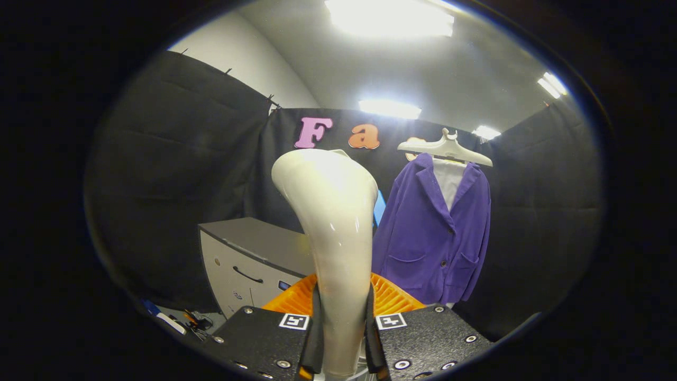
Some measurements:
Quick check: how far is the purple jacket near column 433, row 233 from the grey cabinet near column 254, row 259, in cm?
Best guess: 55.7 centimeters.
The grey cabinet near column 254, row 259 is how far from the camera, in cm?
I'd estimate 41.9 centimeters.
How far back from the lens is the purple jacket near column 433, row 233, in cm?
It's 49.9 centimeters away.
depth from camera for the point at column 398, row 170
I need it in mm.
Approximately 1144 millimeters.
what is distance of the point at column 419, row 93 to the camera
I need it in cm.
It's roughly 224.2 centimeters from the lens.
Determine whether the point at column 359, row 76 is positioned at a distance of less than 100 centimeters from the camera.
no
